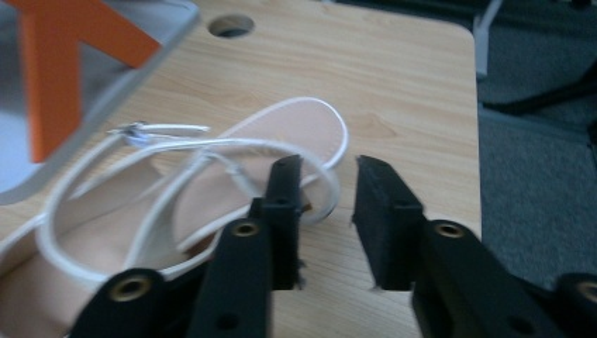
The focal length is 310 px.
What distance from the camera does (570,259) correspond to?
0.817 m

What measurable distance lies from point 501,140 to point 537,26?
848 millimetres

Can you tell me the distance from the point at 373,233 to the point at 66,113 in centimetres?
22.4

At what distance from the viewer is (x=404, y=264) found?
7.9cm

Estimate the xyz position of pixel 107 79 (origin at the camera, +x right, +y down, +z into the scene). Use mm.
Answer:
(-160, -75, 255)

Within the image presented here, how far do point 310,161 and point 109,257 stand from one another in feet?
0.435

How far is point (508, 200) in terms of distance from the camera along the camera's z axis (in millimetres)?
918

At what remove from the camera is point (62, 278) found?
16.6cm

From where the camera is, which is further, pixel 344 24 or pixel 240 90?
pixel 344 24

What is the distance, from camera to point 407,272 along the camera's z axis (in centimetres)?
7.9

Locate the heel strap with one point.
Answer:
(211,151)

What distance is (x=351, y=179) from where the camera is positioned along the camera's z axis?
0.699ft

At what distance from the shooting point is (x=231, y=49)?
0.301 m

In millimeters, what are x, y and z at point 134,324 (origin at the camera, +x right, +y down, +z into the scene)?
(-27, 26, 50)

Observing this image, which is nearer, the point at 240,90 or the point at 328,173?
the point at 328,173

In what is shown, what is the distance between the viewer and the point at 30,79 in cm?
18.3

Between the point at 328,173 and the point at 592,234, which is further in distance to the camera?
the point at 592,234

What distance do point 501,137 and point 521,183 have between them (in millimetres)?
196
